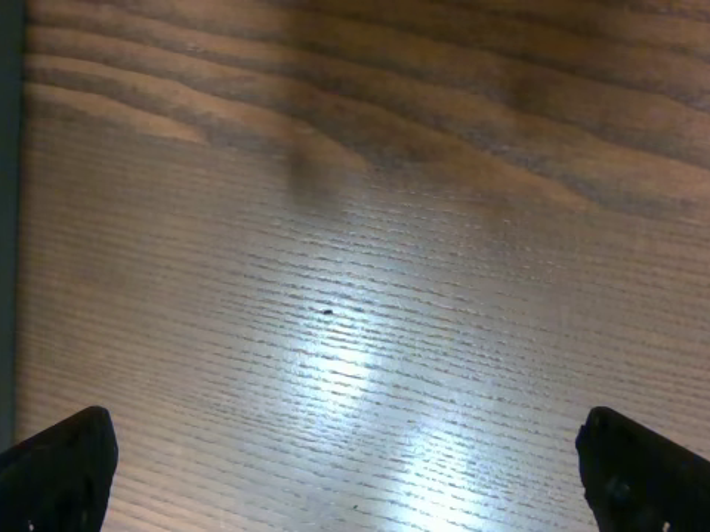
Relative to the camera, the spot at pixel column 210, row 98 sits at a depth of 168 mm.
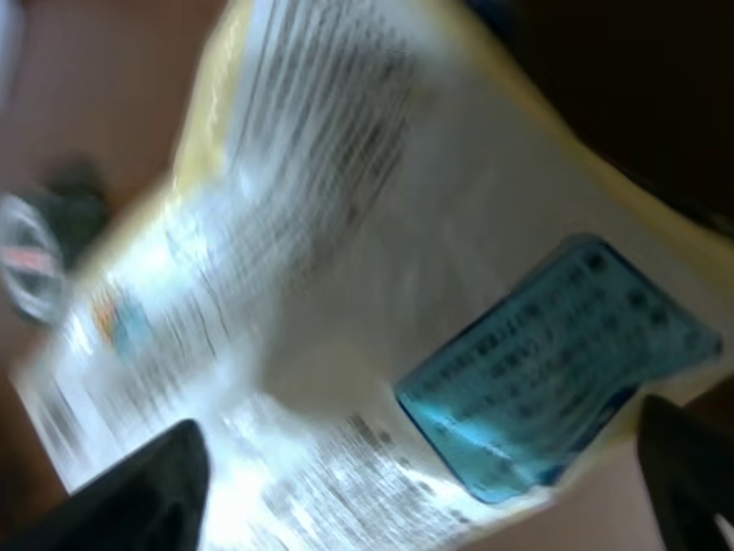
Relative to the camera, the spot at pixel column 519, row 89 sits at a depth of 106 mm.
